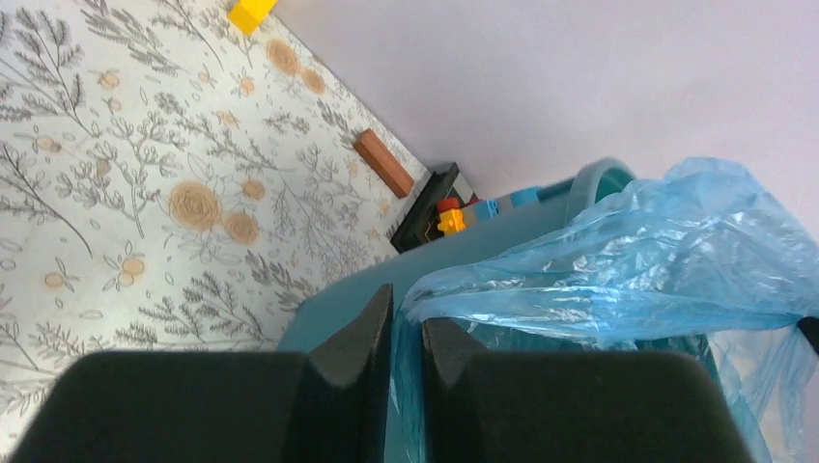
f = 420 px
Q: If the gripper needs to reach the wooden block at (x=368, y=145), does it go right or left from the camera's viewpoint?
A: left
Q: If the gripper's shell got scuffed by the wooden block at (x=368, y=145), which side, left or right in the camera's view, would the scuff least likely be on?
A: right
